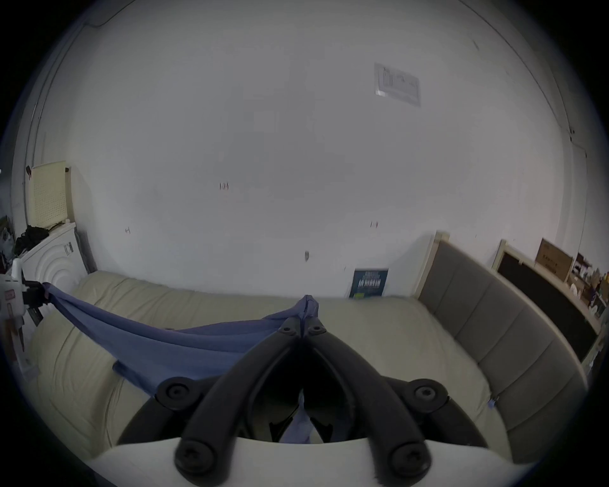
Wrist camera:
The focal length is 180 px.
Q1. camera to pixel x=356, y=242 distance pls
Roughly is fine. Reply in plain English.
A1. In this image, the depth of pixel x=356, y=242 is roughly 74 centimeters.

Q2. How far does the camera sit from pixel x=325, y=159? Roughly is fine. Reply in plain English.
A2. The depth of pixel x=325, y=159 is 62 centimeters.

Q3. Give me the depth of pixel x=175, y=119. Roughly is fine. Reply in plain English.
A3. Pixel x=175, y=119 is at a depth of 50 centimeters.

